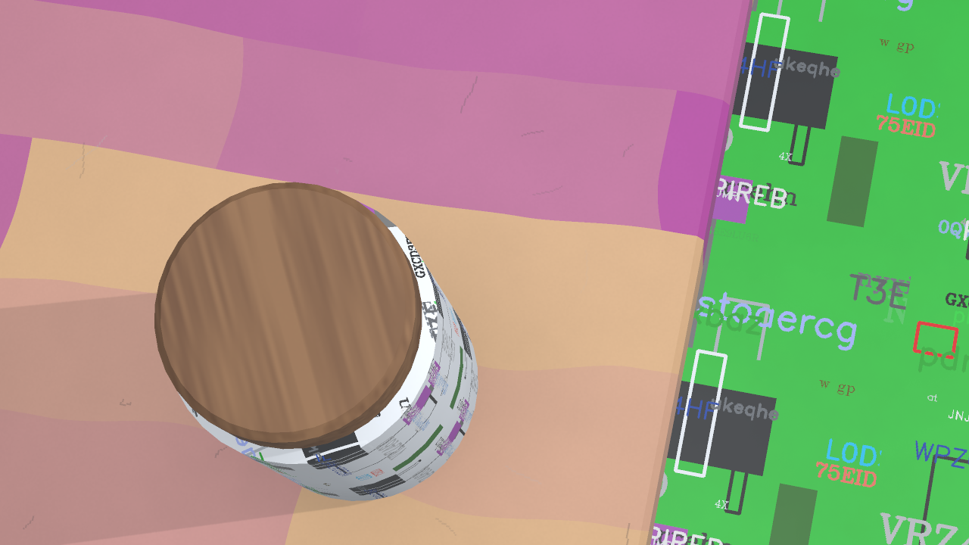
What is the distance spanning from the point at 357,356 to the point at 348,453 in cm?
2.8

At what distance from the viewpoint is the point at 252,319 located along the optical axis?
0.447m

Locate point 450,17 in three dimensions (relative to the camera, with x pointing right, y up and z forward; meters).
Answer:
(-0.010, 0.074, 0.574)

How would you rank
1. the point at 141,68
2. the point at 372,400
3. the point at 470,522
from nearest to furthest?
the point at 372,400 → the point at 470,522 → the point at 141,68

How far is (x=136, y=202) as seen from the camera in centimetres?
57.3

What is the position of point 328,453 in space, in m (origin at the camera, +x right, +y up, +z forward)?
(-0.036, -0.042, 0.458)

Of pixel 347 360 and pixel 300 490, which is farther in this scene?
pixel 300 490

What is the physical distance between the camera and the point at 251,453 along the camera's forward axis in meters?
0.460

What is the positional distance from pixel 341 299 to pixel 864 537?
1069mm

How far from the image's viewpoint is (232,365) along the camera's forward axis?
0.445 m

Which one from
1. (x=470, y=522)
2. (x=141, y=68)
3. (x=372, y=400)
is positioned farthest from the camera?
(x=141, y=68)

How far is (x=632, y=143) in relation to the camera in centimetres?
56.0

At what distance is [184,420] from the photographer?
1.828 ft

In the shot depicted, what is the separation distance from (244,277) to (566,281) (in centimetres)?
13.0

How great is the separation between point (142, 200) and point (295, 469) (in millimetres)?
134

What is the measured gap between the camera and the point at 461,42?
0.572m

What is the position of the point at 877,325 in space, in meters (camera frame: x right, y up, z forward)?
(0.296, -0.040, 1.484)

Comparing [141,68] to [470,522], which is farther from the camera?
[141,68]

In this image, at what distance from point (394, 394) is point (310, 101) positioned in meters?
0.147

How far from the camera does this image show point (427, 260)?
559 millimetres

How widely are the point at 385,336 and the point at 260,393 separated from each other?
1.22 inches

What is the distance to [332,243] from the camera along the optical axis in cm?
44.9

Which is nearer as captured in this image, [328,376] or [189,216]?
[328,376]
